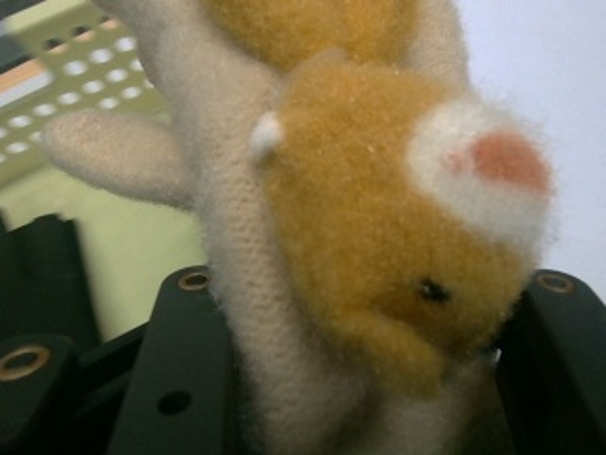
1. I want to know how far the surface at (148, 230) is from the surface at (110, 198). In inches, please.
1.3
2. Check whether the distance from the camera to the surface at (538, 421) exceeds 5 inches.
no
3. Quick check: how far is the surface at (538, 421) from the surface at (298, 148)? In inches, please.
2.3
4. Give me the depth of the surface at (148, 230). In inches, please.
9.7
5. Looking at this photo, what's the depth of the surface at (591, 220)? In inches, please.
8.8
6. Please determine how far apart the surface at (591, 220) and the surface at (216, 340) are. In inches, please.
9.3
